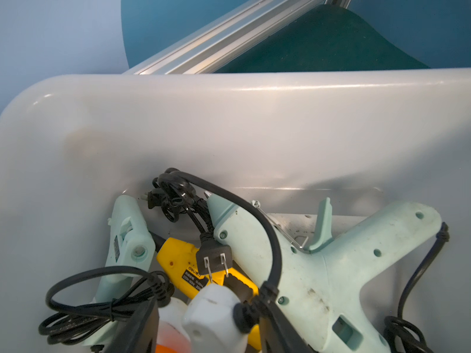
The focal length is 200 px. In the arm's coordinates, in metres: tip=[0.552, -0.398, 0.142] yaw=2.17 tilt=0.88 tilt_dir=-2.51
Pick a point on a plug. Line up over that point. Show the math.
Plug: pixel (213, 255)
Where the gripper would land: (211, 302)
Gap right in the image ≈ 0.000 m
Gap up in the image ≈ 0.025 m
Image right, in the arm's axes = (cos(yaw), sin(yaw)) = (cos(2.17), sin(2.17)) = (-0.564, 0.826)
Image up, in the arm's axes = (-sin(yaw), cos(yaw)) = (-0.826, -0.564)
Move = gap right * image right + gap up * image up = 0.000 * (-0.564, 0.826) + 0.025 * (-0.826, -0.564) = (-0.021, -0.014) m
Goal = tip + move = (0.552, -0.398) + (-0.021, -0.014) = (0.531, -0.412) m
Length of the move = sqrt((-0.021)^2 + (-0.014)^2) = 0.025 m
Lined up before the move (within 0.02 m)? 0.025 >= 0.02, so no
